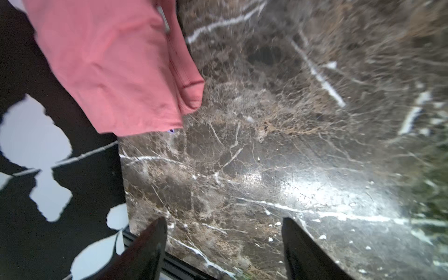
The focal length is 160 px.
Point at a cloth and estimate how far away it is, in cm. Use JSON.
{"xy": [125, 68], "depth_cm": 19.6}
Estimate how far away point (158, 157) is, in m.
0.286
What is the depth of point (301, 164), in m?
0.191
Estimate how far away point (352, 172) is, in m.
0.171
